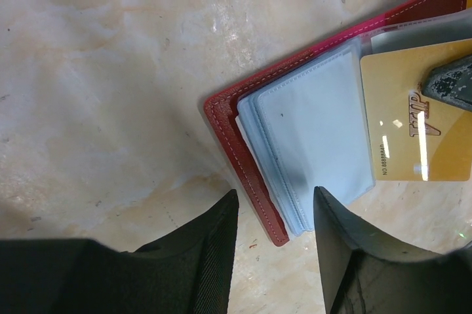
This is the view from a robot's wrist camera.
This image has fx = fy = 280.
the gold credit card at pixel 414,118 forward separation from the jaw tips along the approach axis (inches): 1.2
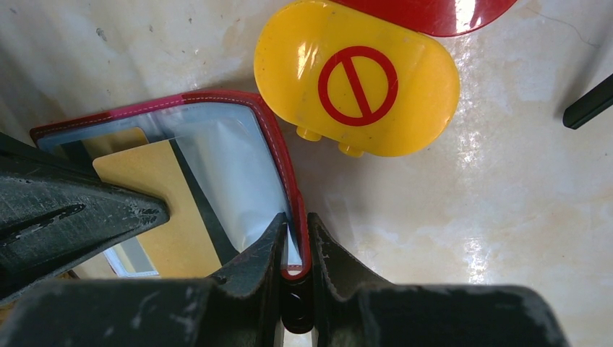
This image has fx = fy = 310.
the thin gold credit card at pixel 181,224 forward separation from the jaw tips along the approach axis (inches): 0.2
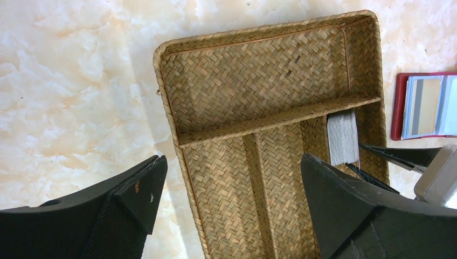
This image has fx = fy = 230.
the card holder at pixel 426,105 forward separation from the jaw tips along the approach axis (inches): 7.1
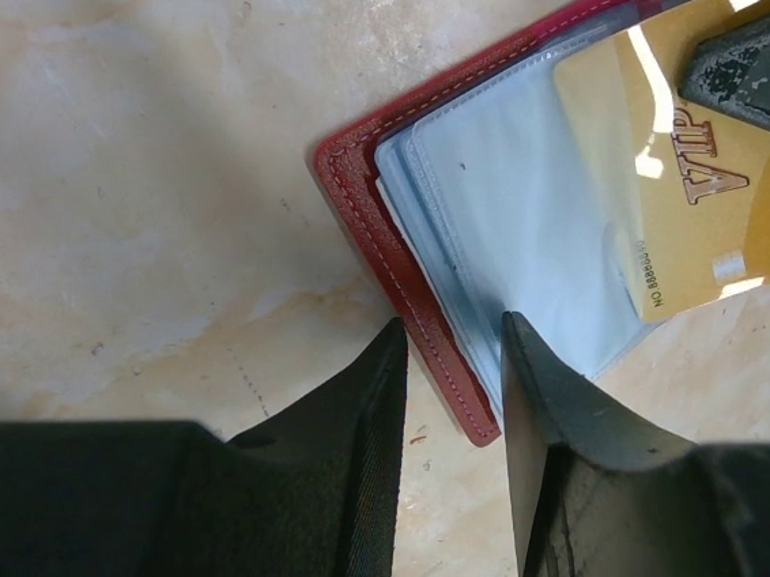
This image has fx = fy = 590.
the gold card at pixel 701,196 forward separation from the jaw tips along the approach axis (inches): 1.1
